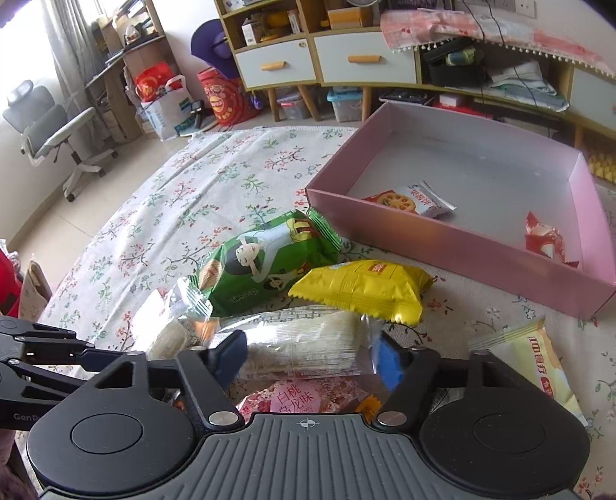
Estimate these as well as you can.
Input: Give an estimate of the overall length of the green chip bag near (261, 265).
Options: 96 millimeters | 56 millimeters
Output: 96 millimeters
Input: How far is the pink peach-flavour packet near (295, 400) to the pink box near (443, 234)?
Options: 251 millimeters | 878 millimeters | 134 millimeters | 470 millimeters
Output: 134 millimeters
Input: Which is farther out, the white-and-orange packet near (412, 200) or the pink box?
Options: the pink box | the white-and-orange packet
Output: the white-and-orange packet
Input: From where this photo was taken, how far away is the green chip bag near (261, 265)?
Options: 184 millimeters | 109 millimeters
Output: 184 millimeters
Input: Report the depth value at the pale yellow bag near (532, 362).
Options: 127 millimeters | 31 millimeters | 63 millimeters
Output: 127 millimeters
